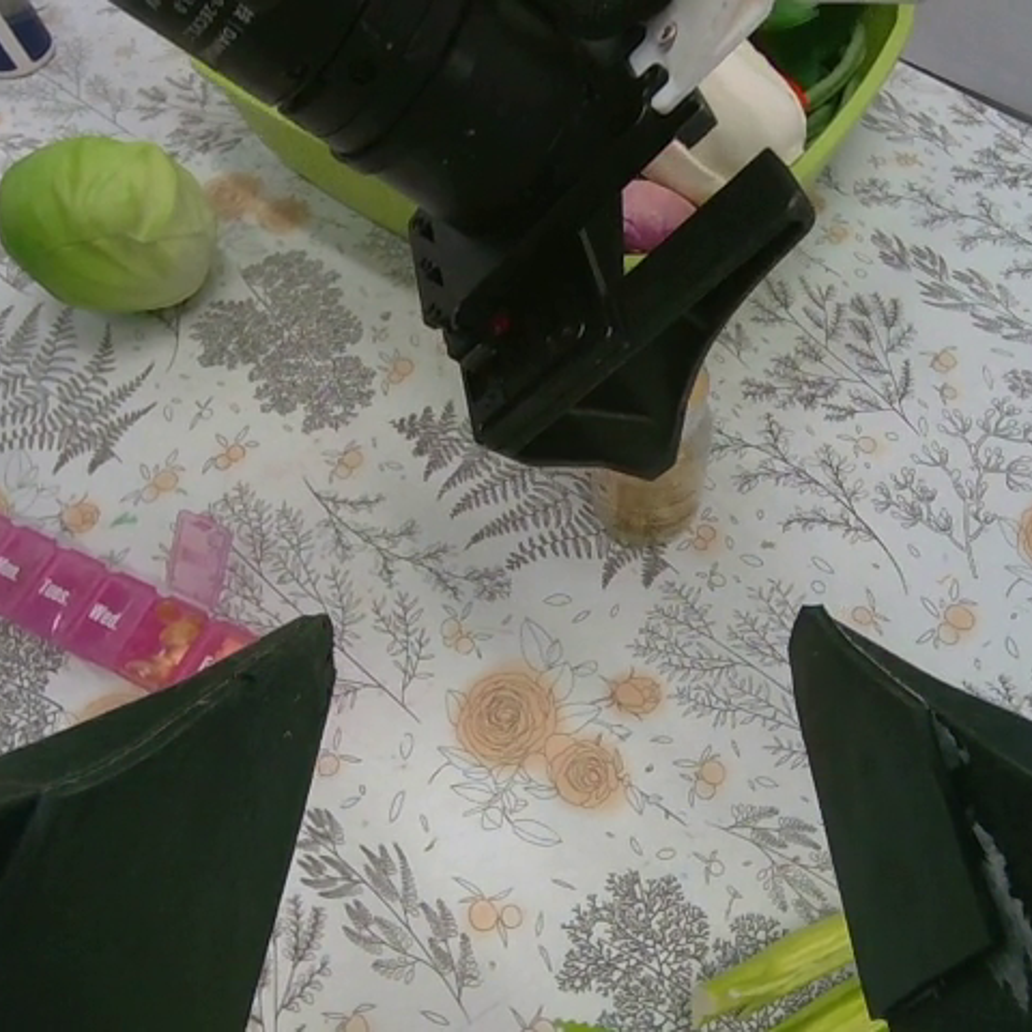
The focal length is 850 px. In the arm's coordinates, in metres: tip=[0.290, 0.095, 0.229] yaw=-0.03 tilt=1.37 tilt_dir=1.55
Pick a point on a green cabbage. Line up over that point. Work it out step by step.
Green cabbage: at (104, 220)
Spot straight below the gripper: (587, 828)
Offset right in the picture ≈ -0.226 m
Offset up in the picture ≈ 0.258 m
Picture right, in the arm's axes = (cos(yaw), sin(yaw)) = (cos(-0.03), sin(-0.03)) = (1.000, -0.030)
Picture up, in the arm's axes = (-sin(yaw), cos(yaw)) = (0.030, 1.000)
Move = offset right × picture right + offset up × picture up = -0.226 × (1.000, -0.030) + 0.258 × (0.030, 1.000) = (-0.218, 0.265) m
New position = tip + move = (0.290, 0.095) + (-0.218, 0.265) = (0.072, 0.360) m
Distance to move = √((-0.218)² + 0.265²) = 0.343 m
Lined up already (within 0.02 m)? 0.343 ≥ 0.02, so no
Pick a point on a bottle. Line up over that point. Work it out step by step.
Bottle: at (650, 510)
Spot straight below the gripper: (587, 828)
Offset right in the picture ≈ 0.028 m
Offset up in the picture ≈ 0.126 m
Picture right, in the arm's axes = (cos(yaw), sin(yaw)) = (cos(-0.03), sin(-0.03)) = (1.000, -0.030)
Picture up, in the arm's axes = (-sin(yaw), cos(yaw)) = (0.030, 1.000)
Move = offset right × picture right + offset up × picture up = 0.028 × (1.000, -0.030) + 0.126 × (0.030, 1.000) = (0.032, 0.125) m
New position = tip + move = (0.290, 0.095) + (0.032, 0.125) = (0.322, 0.220) m
Distance to move = √(0.032² + 0.125²) = 0.129 m
Lined up already (within 0.02 m)? 0.129 ≥ 0.02, so no
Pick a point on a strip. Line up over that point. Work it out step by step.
Strip: at (54, 592)
Spot straight below the gripper: (587, 828)
Offset right in the picture ≈ -0.235 m
Offset up in the picture ≈ 0.094 m
Picture right, in the arm's axes = (cos(yaw), sin(yaw)) = (cos(-0.03), sin(-0.03)) = (1.000, -0.030)
Picture up, in the arm's axes = (-sin(yaw), cos(yaw)) = (0.030, 1.000)
Move = offset right × picture right + offset up × picture up = -0.235 × (1.000, -0.030) + 0.094 × (0.030, 1.000) = (-0.232, 0.101) m
New position = tip + move = (0.290, 0.095) + (-0.232, 0.101) = (0.058, 0.196) m
Distance to move = √((-0.232)² + 0.101²) = 0.253 m
Lined up already (within 0.02 m)? 0.253 ≥ 0.02, so no
